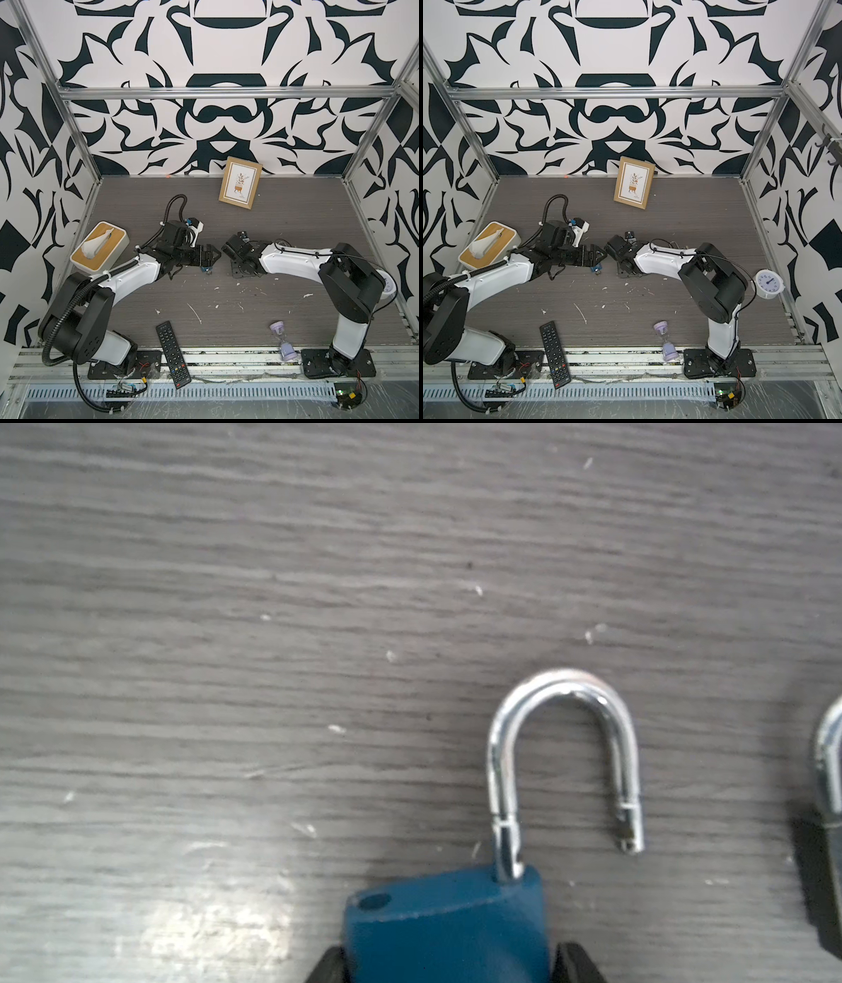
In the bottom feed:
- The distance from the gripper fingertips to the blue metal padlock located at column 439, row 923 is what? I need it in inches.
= 0.7
